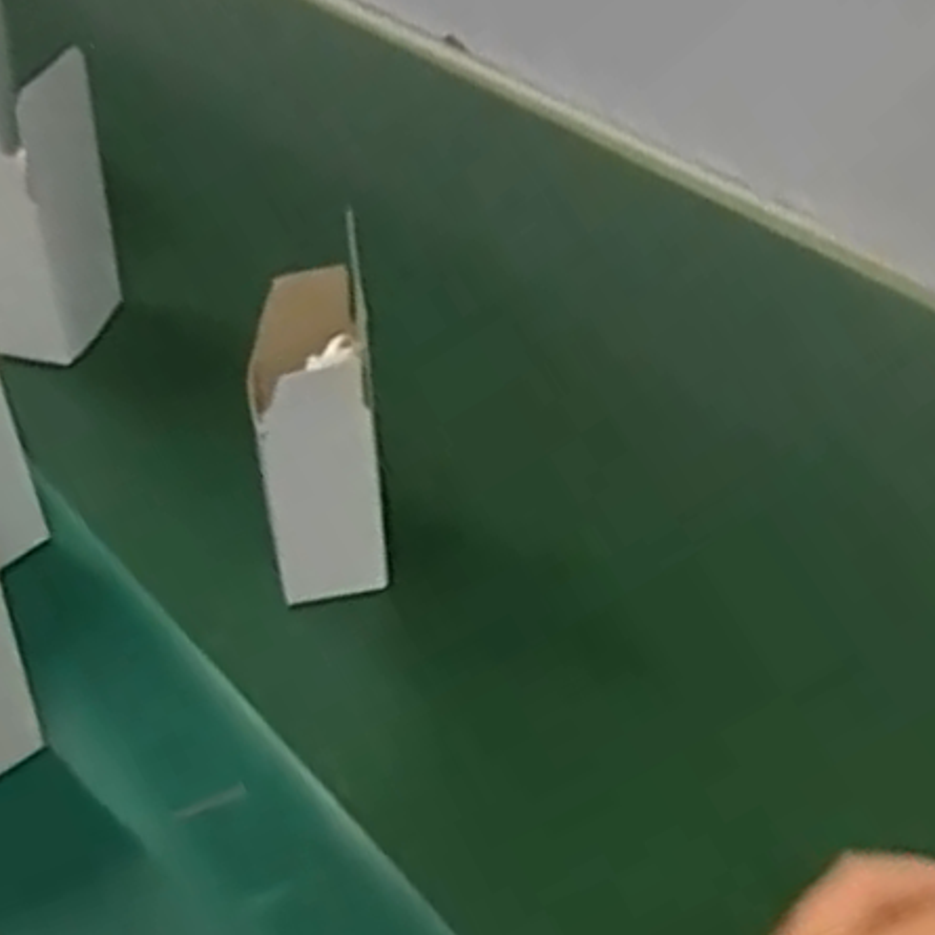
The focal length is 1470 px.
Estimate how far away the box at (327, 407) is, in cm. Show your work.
Edge pixels: (344, 210), (378, 592)
Real span ≈ 15.3 cm
Span in the image = √((378 - 344)² + (592 - 210)²) = 384 px
Distance from the camera = focal length × real span / span in the image = 1470 × 15.3 / 384 = 58.6 cm
